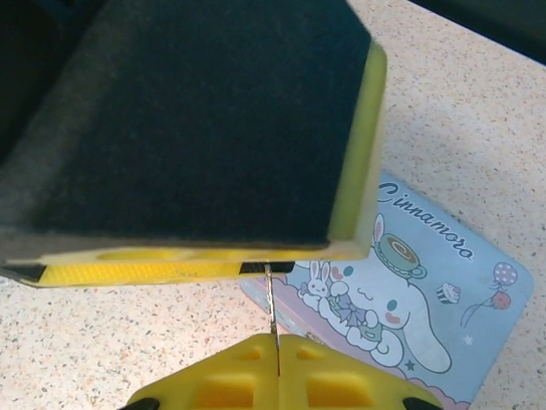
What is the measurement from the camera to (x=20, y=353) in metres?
0.299

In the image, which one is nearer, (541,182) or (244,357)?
(244,357)

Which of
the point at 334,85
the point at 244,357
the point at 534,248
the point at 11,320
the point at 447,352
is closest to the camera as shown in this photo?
the point at 334,85

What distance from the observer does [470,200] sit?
0.379m

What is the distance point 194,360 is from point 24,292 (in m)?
0.153

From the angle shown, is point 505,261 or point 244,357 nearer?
point 244,357

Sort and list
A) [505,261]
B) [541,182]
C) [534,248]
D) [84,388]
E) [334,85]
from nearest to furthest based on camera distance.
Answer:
1. [334,85]
2. [505,261]
3. [84,388]
4. [534,248]
5. [541,182]

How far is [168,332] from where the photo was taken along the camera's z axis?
0.311 metres

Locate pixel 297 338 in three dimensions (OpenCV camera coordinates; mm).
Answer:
(6, 30, 88)

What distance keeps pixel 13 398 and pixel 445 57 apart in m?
0.546

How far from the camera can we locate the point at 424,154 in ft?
1.326

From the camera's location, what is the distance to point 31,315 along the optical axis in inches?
12.33

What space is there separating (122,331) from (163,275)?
250 millimetres

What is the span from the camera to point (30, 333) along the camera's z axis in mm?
306

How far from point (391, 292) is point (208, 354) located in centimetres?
14.9

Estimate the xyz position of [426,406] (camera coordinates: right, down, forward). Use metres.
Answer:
(0.024, 0.031, 0.060)

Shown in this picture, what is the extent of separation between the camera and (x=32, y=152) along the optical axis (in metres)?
0.035

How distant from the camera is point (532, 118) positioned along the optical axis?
1.420ft

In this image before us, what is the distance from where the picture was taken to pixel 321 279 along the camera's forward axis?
0.847 ft

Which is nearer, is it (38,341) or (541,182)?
(38,341)

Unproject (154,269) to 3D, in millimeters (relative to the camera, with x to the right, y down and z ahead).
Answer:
(-27, 15, 88)

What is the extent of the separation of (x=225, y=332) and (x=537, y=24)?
507mm
